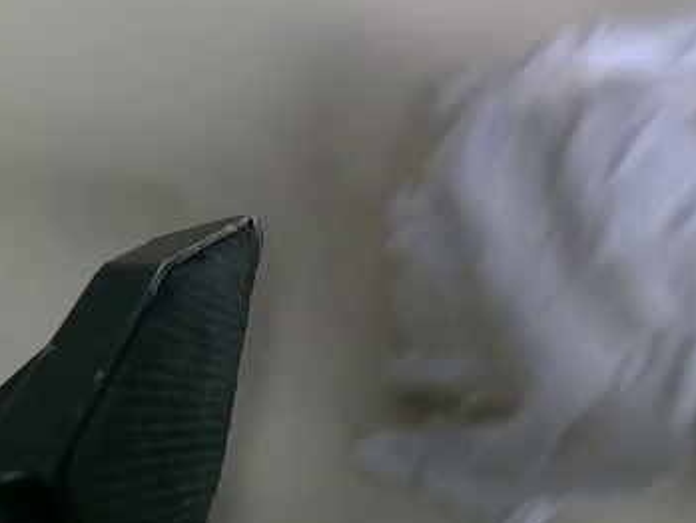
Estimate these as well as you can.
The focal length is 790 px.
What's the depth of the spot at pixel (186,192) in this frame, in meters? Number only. 0.125
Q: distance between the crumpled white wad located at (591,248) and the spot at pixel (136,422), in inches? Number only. 2.3
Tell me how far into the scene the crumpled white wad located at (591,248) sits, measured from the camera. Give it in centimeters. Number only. 9.8
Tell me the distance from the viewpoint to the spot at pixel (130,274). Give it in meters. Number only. 0.075
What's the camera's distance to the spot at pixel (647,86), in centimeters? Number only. 11.1
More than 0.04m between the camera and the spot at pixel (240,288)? yep
